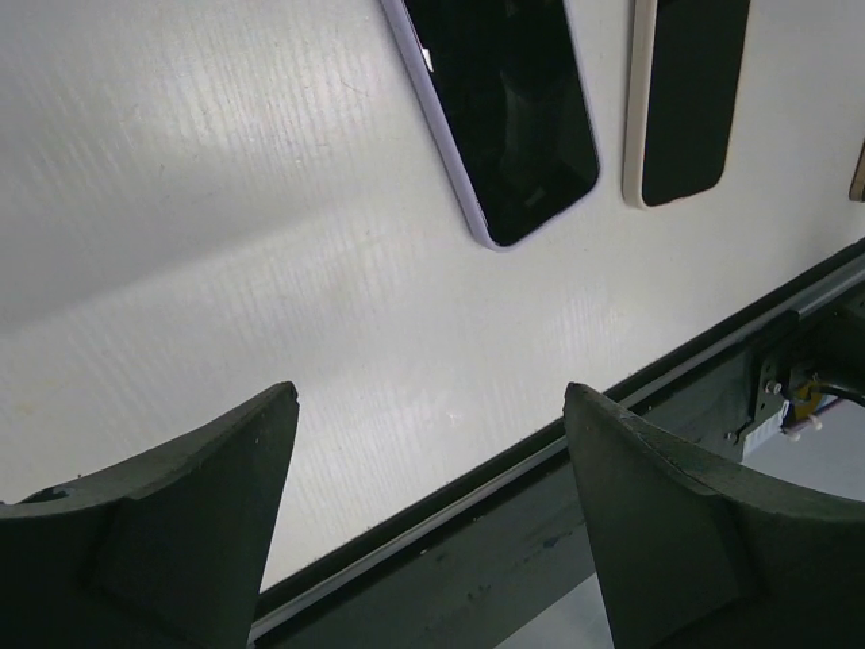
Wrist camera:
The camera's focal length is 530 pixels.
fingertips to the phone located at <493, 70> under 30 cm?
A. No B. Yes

B. Yes

